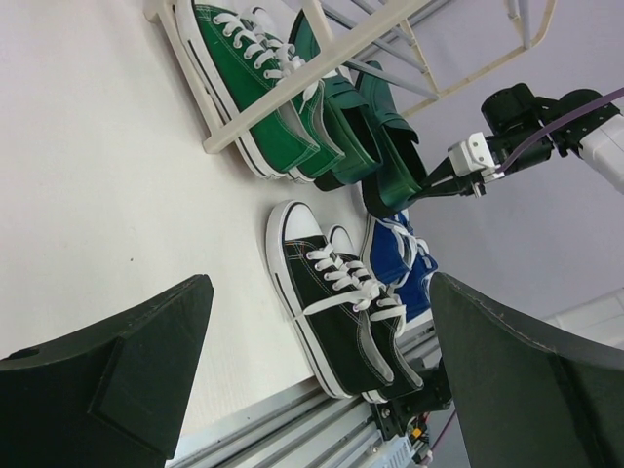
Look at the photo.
The left/right displacement of the black sneakers at <331, 302> relative to the tool tip is 0.014 m right.
Seen from the camera, the black sneakers at <331, 302> lies at a depth of 0.444 m.
